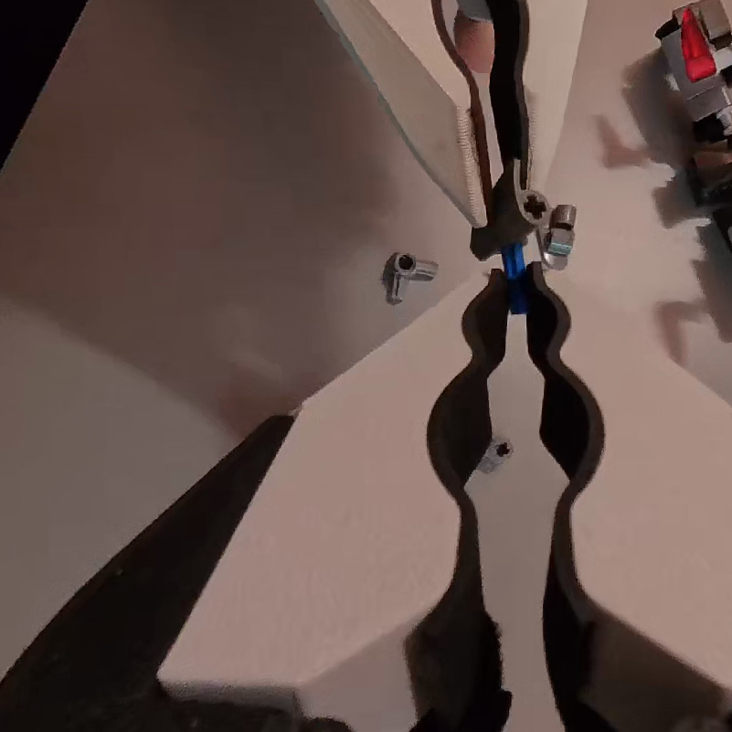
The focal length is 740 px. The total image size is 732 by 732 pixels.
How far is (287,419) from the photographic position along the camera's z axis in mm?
98

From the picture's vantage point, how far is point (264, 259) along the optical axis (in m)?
0.242

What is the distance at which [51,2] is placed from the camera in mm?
305

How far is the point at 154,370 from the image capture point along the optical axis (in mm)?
235

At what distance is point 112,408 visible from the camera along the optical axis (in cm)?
23.3

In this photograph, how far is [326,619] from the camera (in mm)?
72

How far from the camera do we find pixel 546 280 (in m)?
0.121

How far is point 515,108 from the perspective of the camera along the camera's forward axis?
0.135m
